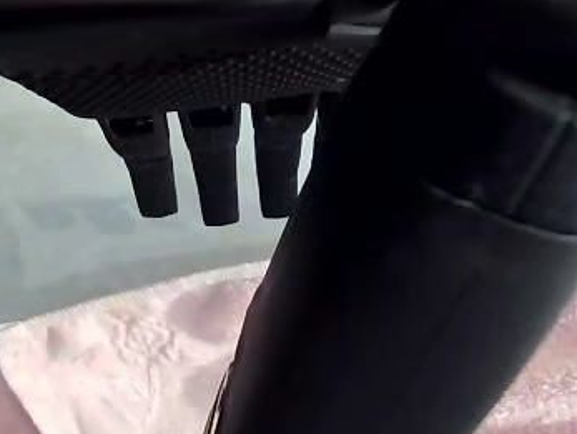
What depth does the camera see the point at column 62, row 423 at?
~8.8 in.

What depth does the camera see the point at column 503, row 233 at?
~1.9 in.

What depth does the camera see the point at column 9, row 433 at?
~9.3 in.

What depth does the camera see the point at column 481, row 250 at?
~1.9 in.

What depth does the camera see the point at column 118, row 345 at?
~8.7 in.

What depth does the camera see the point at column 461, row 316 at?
~2.0 in.

